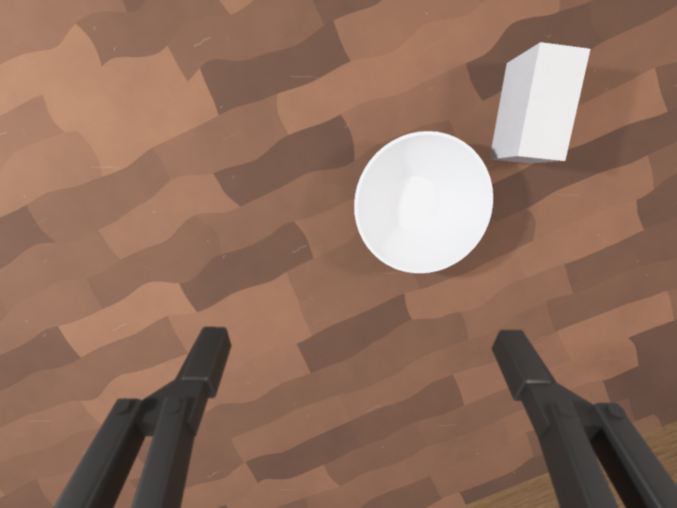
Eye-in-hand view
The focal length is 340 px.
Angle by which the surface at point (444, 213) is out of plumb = 52°
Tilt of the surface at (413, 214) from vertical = 90°
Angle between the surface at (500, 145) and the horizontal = 90°
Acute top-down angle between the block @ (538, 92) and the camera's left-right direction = 85°
